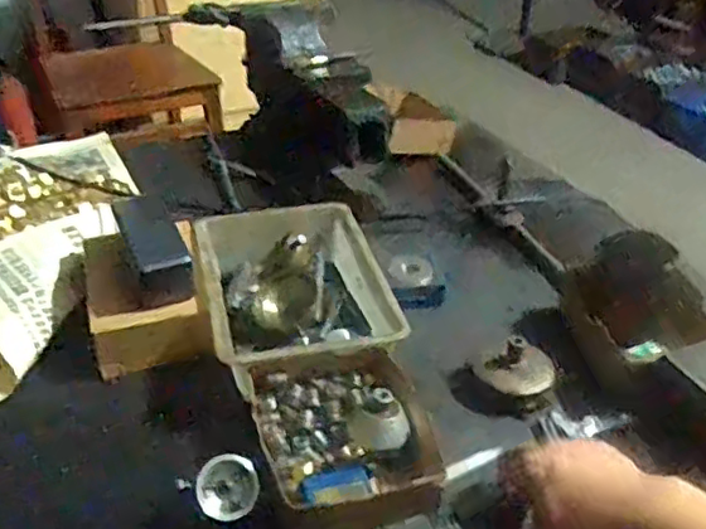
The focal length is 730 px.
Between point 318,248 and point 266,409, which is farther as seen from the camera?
point 318,248

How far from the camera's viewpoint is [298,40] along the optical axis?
1.078m

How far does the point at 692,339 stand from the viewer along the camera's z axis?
0.729m

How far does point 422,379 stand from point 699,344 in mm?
279

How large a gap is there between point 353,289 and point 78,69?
151.5 cm

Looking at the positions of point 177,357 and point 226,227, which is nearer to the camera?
point 177,357

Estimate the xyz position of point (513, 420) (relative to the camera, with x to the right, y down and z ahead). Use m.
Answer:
(0.146, 0.141, 0.666)

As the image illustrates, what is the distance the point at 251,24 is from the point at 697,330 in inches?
29.21

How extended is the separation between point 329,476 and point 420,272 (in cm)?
30.5

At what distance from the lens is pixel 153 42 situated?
198.1 centimetres

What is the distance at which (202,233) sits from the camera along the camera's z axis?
80.2 cm

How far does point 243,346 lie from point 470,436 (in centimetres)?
23.2

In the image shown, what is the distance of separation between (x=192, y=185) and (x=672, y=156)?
131.3cm

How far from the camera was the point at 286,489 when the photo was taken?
0.570 m

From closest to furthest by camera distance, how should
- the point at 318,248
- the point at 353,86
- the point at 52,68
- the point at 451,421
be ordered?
1. the point at 451,421
2. the point at 318,248
3. the point at 353,86
4. the point at 52,68

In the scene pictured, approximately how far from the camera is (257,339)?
28.23 inches

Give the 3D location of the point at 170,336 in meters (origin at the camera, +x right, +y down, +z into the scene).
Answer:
(-0.175, 0.070, 0.698)

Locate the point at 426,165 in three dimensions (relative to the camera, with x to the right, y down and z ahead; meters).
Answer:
(0.107, -0.144, 1.063)

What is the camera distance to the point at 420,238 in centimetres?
95.4

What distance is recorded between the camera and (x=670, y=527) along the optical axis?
423mm

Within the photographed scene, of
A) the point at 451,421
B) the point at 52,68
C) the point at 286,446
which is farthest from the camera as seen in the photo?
the point at 52,68

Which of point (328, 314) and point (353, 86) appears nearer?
point (328, 314)

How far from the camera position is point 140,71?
2031mm
